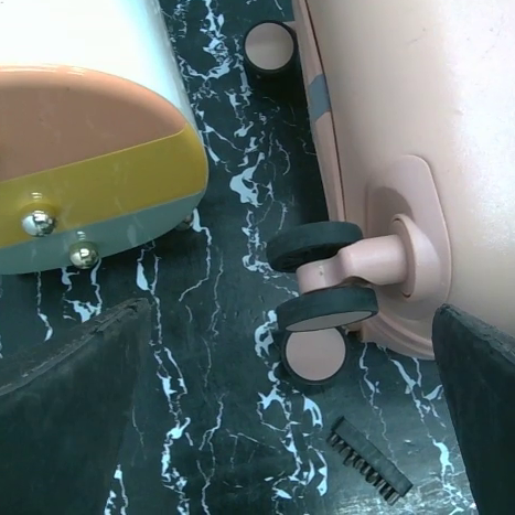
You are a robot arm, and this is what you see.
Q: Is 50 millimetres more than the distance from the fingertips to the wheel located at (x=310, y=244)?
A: Nope.
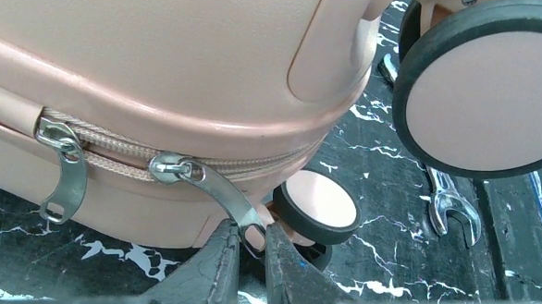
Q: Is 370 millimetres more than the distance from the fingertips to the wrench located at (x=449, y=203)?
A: Yep.
